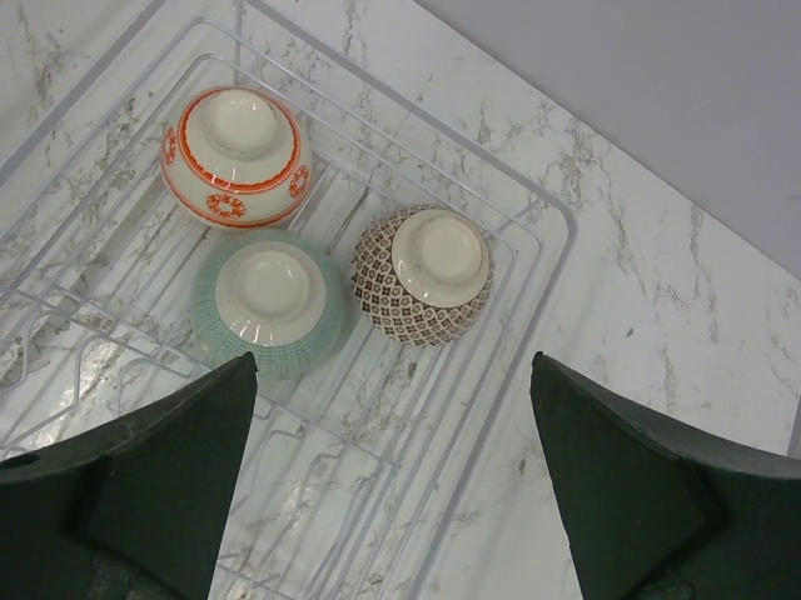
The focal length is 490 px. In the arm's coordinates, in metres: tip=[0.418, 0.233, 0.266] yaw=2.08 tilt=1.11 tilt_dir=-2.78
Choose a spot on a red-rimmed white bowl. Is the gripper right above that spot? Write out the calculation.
Red-rimmed white bowl: at (234, 149)
Spot straight below the gripper: (306, 397)
Gap right in the image ≈ -0.061 m
Gap up in the image ≈ 0.157 m
Image right, in the arm's axes = (cos(yaw), sin(yaw)) = (cos(2.08), sin(2.08)) = (-0.487, 0.873)
Image up, in the arm's axes = (-sin(yaw), cos(yaw)) = (-0.873, -0.487)
Move = gap right · image right + gap up · image up = -0.061 · (-0.487, 0.873) + 0.157 · (-0.873, -0.487) = (-0.107, -0.130) m
New position = tip + move = (0.418, 0.233) + (-0.107, -0.130) = (0.311, 0.103) m
Length of the move = √((-0.107)² + (-0.130)²) = 0.168 m
Lined up (within 0.02 m)? 0.168 ≥ 0.02, so no
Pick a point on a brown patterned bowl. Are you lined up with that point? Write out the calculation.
Brown patterned bowl: at (421, 259)
Spot straight below the gripper: (306, 397)
Gap right in the image ≈ 0.065 m
Gap up in the image ≈ 0.090 m
Image right, in the arm's axes = (cos(yaw), sin(yaw)) = (cos(2.08), sin(2.08)) = (-0.487, 0.873)
Image up, in the arm's axes = (-sin(yaw), cos(yaw)) = (-0.873, -0.487)
Move = gap right · image right + gap up · image up = 0.065 · (-0.487, 0.873) + 0.090 · (-0.873, -0.487) = (-0.110, 0.013) m
New position = tip + move = (0.418, 0.233) + (-0.110, 0.013) = (0.308, 0.246) m
Length of the move = √((-0.110)² + 0.013²) = 0.111 m
Lined up (within 0.02 m)? 0.111 ≥ 0.02, so no
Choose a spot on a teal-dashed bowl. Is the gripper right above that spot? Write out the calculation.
Teal-dashed bowl: at (288, 361)
Spot straight below the gripper: (306, 397)
Gap right in the image ≈ -0.019 m
Gap up in the image ≈ 0.022 m
Image right, in the arm's axes = (cos(yaw), sin(yaw)) = (cos(2.08), sin(2.08)) = (-0.487, 0.873)
Image up, in the arm's axes = (-sin(yaw), cos(yaw)) = (-0.873, -0.487)
Move = gap right · image right + gap up · image up = -0.019 · (-0.487, 0.873) + 0.022 · (-0.873, -0.487) = (-0.010, -0.027) m
New position = tip + move = (0.418, 0.233) + (-0.010, -0.027) = (0.408, 0.206) m
Length of the move = √((-0.010)² + (-0.027)²) = 0.029 m
Lined up (within 0.02 m)? 0.029 ≥ 0.02, so no
